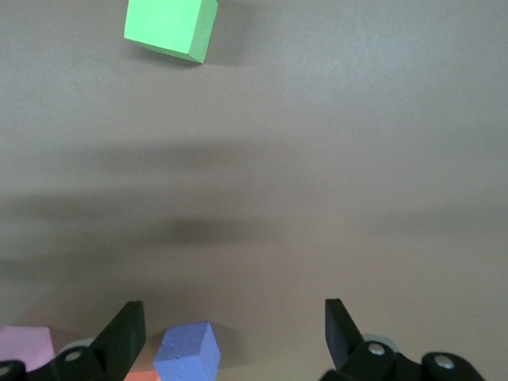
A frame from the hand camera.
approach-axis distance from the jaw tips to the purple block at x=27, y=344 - 21.8 cm
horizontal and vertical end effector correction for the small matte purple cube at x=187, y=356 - left 6.7 cm, down 15.4 cm
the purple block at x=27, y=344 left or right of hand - left
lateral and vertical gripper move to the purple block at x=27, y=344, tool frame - left 28.5 cm, down 16.6 cm
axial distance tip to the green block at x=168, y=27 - 10.9 cm
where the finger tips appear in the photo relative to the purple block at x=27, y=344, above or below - above
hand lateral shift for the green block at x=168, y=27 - left 6.0 cm
